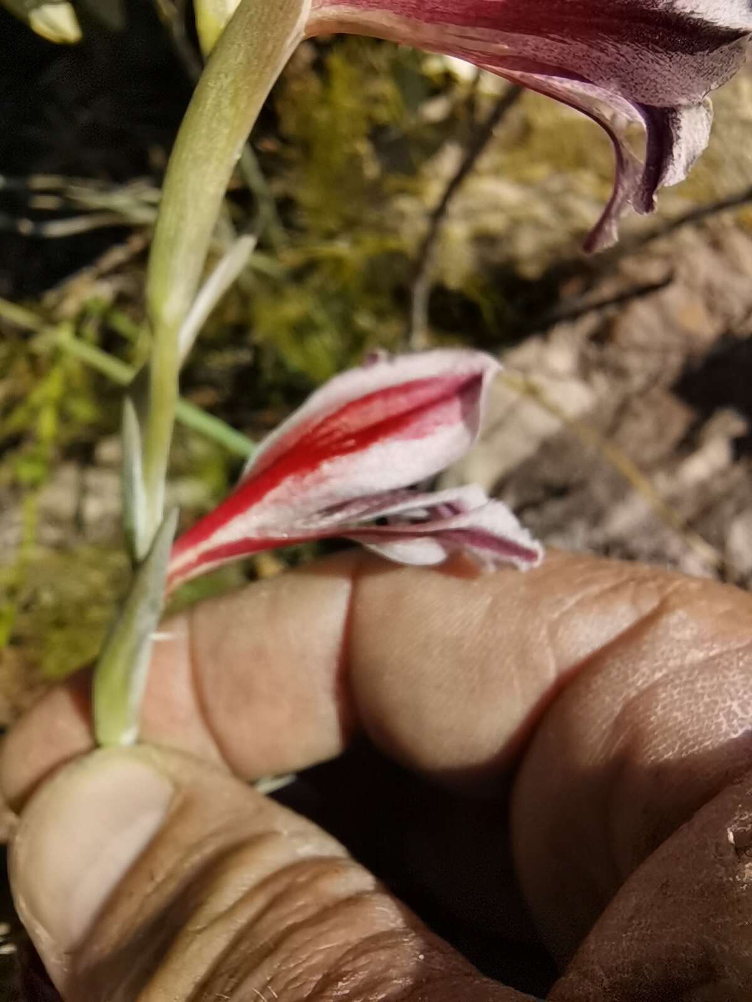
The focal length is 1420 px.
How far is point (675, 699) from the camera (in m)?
0.12
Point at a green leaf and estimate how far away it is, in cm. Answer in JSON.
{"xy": [131, 646], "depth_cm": 11.5}
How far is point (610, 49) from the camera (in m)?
0.09
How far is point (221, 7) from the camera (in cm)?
9.6
